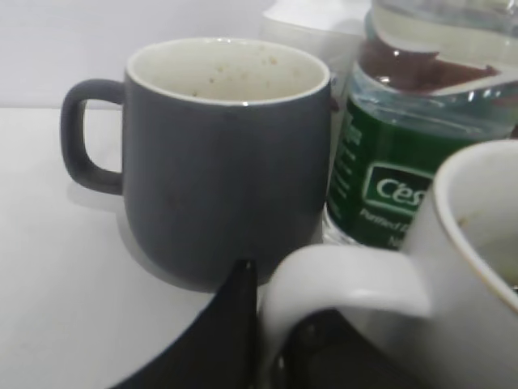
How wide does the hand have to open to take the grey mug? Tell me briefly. Best guess: 12 cm.
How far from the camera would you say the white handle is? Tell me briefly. 8 cm or so.
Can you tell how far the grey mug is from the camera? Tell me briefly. About 13 cm.
